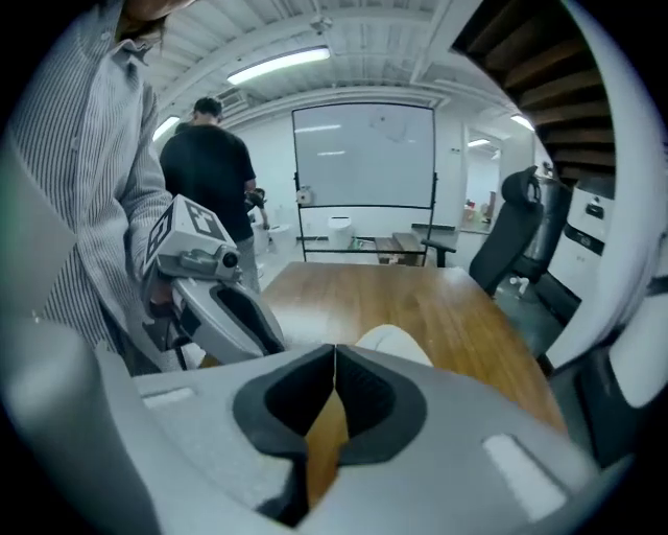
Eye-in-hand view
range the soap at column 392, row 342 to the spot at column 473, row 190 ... 3690 mm
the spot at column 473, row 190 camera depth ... 2272 mm
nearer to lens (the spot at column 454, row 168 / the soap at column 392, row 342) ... the soap at column 392, row 342
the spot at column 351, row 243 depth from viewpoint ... 2605 mm
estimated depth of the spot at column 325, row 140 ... 1087 mm
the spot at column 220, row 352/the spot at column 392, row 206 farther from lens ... the spot at column 392, row 206
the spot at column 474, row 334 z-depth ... 226 mm
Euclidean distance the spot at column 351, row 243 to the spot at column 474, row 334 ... 2432 mm
